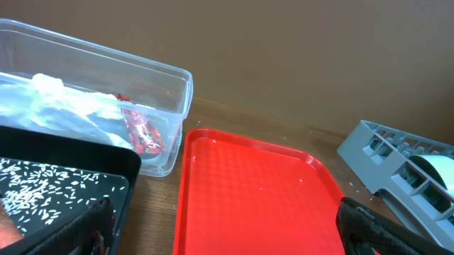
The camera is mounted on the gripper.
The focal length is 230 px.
The red tray at (260, 192): nearer than 0.16 metres to the end effector's fingertips?
no

Say whether the black tray at (30, 146) is less than 0.2 metres from the pincer tips.
no

